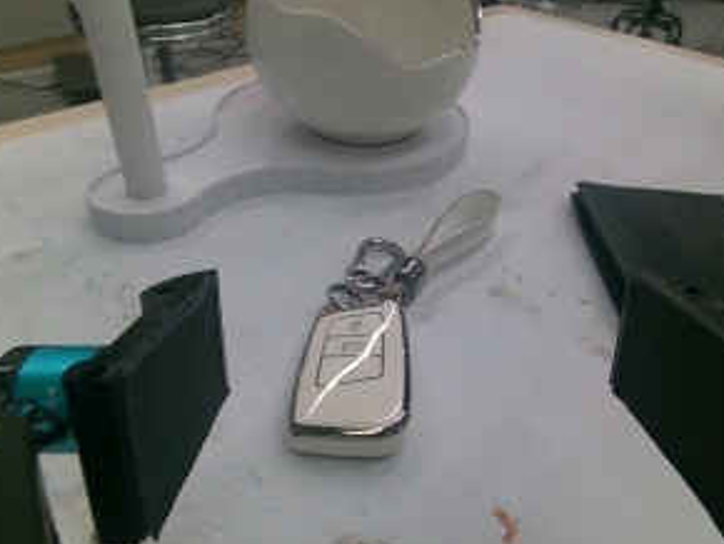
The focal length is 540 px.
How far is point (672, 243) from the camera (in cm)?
26.1
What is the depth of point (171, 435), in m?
0.081
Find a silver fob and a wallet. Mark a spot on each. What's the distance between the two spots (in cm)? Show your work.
Silver fob: pixel (350, 393), depth ≈ 18.1 cm
Wallet: pixel (690, 238), depth ≈ 26.6 cm
Difference in the image plane ≈ 17.5 cm
Depth difference = 26.6 - 18.1 = 8.5 cm
Straight-line distance = √(difference in the image plane² + depth difference²) = √(17.5² + 8.5²) = 19.5 cm
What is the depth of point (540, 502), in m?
0.171
